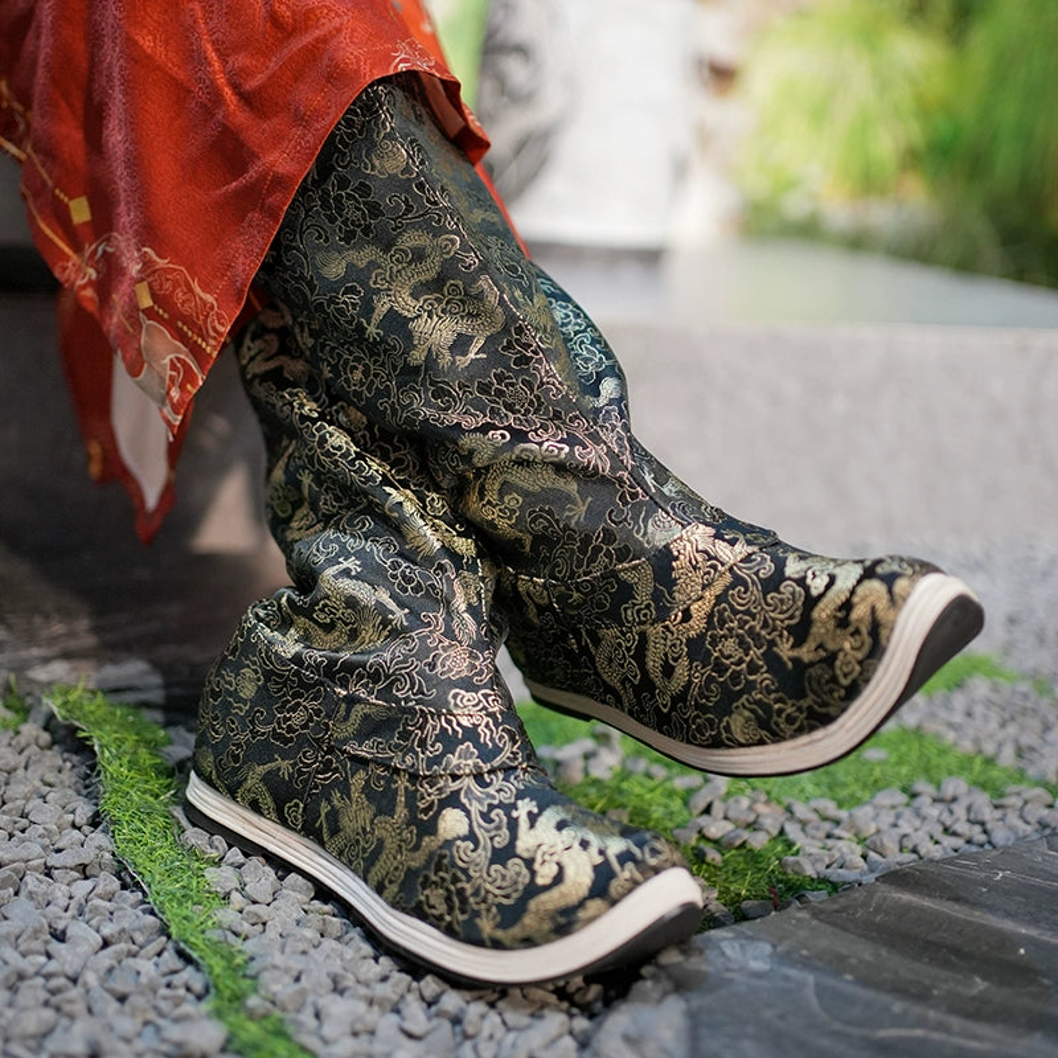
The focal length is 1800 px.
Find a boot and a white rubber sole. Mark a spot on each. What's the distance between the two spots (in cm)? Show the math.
Boot: pixel (585, 475), depth ≈ 94.6 cm
White rubber sole: pixel (460, 959), depth ≈ 87.2 cm
Offset in the image plane ≈ 24.5 cm
Depth offset = 94.6 − 87.2 = 7.4 cm
Distance = √(offset in the image plane² + depth offset²) = √(24.5² + 7.4²) = 25.6 cm
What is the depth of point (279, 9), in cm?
95.4
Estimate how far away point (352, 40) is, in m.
0.94
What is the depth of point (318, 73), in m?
0.94
